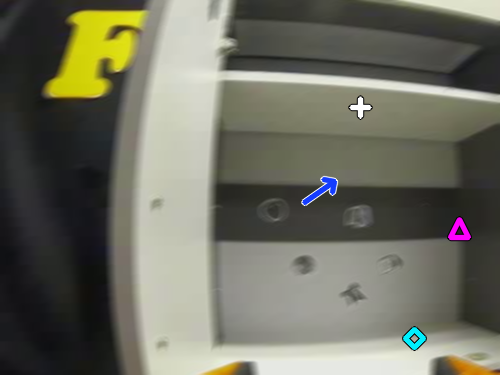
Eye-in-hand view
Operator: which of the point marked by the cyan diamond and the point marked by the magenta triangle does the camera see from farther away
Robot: The point marked by the magenta triangle.
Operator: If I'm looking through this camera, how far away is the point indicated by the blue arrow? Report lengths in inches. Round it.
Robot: Around 29 inches.
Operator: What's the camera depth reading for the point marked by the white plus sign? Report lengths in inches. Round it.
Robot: Around 23 inches.
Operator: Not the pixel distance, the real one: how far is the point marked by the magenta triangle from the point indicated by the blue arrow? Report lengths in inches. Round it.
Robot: Around 11 inches.
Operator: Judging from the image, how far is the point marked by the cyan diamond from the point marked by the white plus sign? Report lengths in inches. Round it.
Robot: Around 19 inches.
